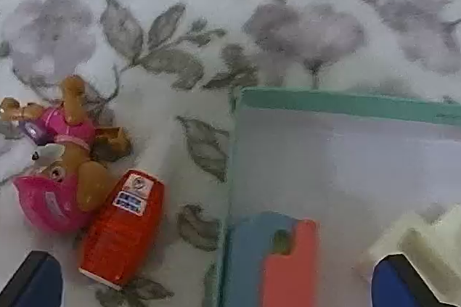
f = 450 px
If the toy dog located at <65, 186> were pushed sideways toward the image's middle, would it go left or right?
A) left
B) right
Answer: B) right
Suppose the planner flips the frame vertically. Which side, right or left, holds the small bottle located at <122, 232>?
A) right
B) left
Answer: B) left
